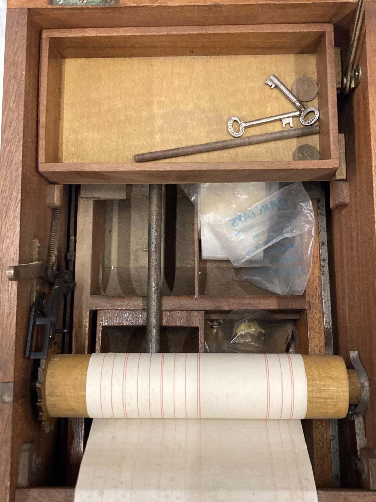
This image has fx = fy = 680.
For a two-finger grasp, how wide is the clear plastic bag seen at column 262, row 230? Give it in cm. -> Somewhere near 10.5 centimetres.
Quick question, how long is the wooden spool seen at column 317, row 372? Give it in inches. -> Maybe 10.1 inches.
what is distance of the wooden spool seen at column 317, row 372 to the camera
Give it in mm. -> 558 millimetres.
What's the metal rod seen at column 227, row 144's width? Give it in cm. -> The metal rod seen at column 227, row 144: about 0.7 centimetres.
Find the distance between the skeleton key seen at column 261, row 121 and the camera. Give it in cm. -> 60.9 centimetres from the camera.
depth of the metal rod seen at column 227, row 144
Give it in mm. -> It's 601 millimetres away.
